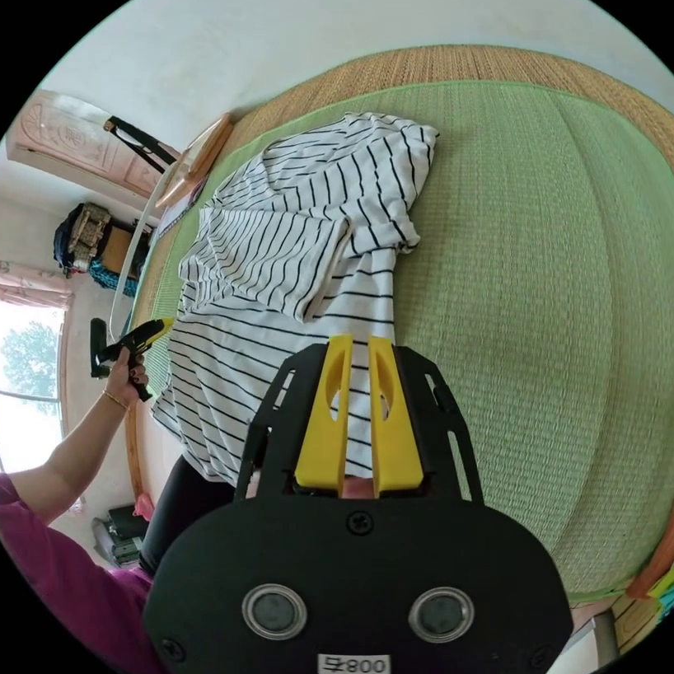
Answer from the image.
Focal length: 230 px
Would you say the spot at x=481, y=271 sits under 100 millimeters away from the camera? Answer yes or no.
no

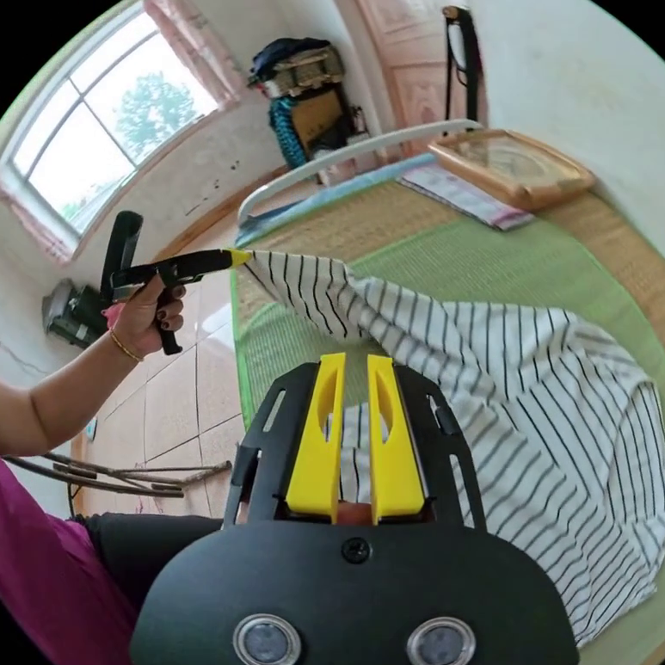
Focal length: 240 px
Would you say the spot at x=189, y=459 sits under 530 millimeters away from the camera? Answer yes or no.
no

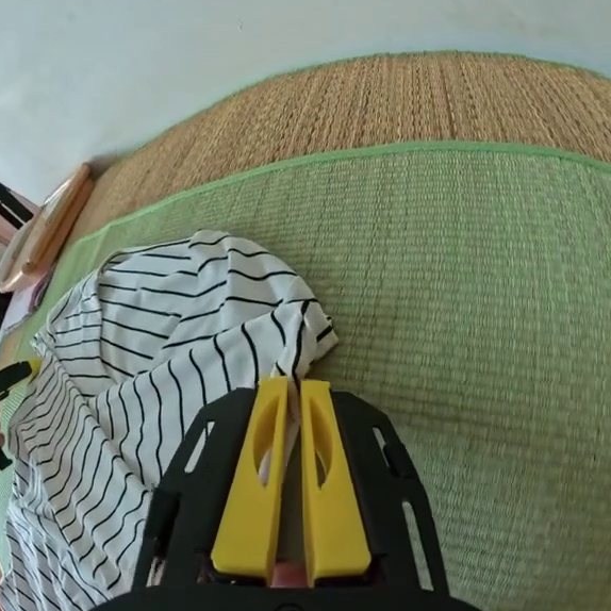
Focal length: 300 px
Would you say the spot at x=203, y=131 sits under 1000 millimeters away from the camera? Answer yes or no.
yes

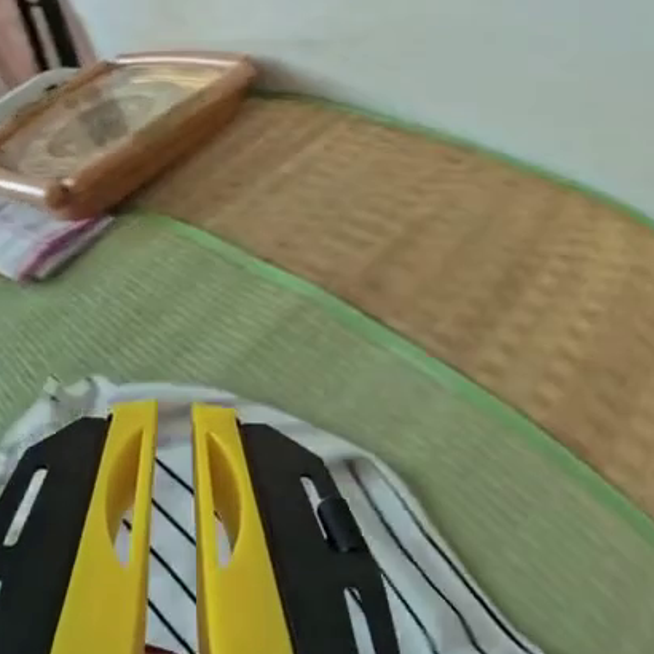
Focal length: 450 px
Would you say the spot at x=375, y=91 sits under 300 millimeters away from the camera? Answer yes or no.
no

